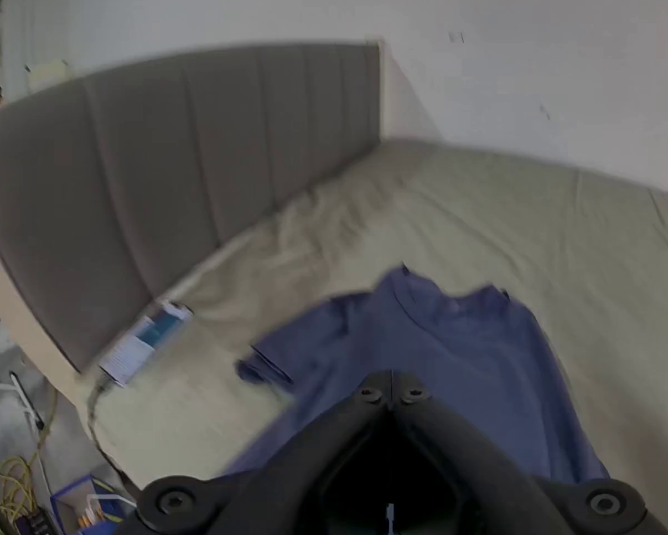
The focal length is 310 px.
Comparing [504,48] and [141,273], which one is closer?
[141,273]

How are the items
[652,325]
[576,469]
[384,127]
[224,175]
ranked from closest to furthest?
[576,469]
[652,325]
[224,175]
[384,127]

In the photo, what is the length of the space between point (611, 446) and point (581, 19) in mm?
1094

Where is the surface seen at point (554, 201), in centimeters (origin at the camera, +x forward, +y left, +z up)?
(59.3, -50.9, 14.8)

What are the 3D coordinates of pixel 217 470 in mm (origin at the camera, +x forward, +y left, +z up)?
(251, 118, -192)

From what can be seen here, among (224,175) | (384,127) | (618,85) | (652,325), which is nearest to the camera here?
(652,325)

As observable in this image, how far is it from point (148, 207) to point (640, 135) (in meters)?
1.335

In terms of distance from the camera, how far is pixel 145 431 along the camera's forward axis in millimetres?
280

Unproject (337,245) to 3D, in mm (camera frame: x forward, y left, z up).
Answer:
(521, -6, 36)

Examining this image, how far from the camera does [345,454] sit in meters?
0.071

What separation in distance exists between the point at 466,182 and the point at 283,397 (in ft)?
2.052

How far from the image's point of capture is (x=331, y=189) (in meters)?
0.703

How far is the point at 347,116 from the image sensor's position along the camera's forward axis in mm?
834

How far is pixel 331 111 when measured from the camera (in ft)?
2.495

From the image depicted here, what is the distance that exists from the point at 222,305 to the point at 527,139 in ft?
3.361

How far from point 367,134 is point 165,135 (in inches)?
28.16

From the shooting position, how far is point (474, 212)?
0.571 m

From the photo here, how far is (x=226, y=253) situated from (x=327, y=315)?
9.78 inches

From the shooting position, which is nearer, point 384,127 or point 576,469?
point 576,469

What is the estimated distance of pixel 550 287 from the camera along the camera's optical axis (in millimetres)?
388

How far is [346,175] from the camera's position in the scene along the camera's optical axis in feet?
2.499

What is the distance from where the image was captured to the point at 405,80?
930 mm

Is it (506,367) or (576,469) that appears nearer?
(576,469)
